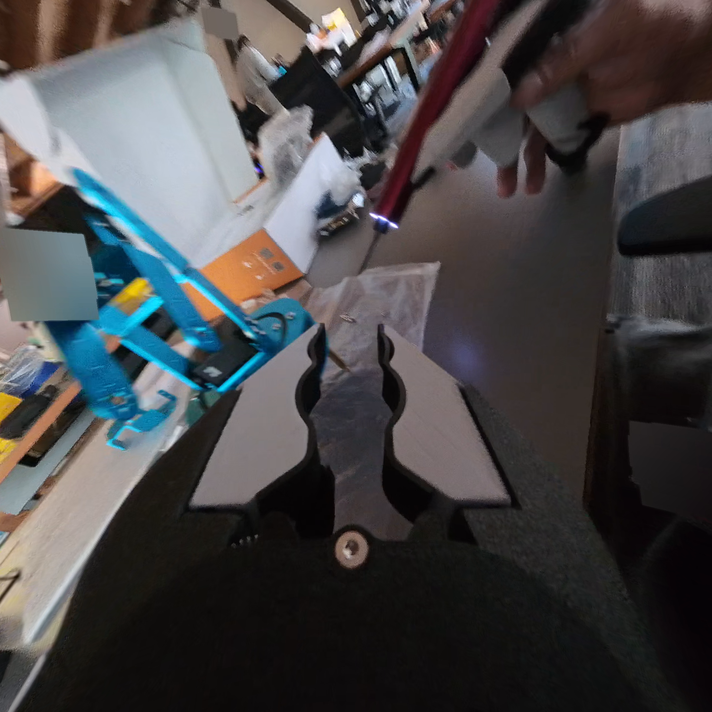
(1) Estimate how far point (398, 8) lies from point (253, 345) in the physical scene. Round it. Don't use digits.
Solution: Two hundred ninety-seven centimetres
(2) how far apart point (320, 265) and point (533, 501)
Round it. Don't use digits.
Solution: Forty-two centimetres
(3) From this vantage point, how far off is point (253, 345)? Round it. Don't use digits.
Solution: Twenty centimetres
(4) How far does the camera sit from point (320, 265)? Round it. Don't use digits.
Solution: Forty-four centimetres
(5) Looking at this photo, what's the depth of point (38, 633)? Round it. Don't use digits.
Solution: Thirty centimetres
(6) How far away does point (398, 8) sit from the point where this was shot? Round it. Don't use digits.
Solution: Two hundred one centimetres
